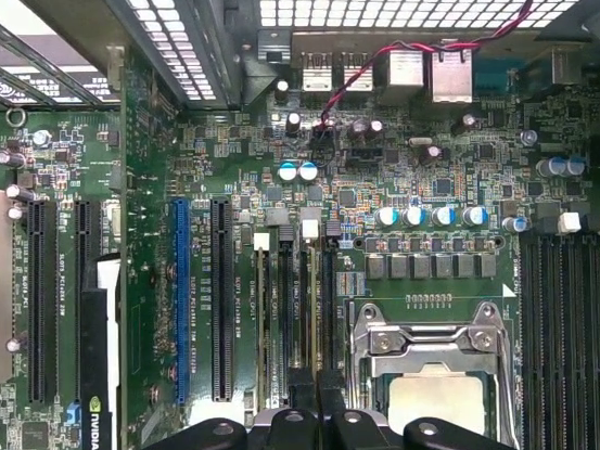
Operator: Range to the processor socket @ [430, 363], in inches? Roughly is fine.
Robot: Somewhere near 8 inches.
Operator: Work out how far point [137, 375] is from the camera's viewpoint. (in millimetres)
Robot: Roughly 135 millimetres from the viewpoint.
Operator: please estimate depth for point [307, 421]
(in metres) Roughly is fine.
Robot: It's about 0.11 metres away.
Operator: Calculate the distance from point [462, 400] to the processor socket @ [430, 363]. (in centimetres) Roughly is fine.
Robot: About 2 centimetres.
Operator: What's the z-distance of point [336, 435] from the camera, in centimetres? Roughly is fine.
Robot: 11 centimetres from the camera.
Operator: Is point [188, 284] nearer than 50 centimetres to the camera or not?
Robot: yep
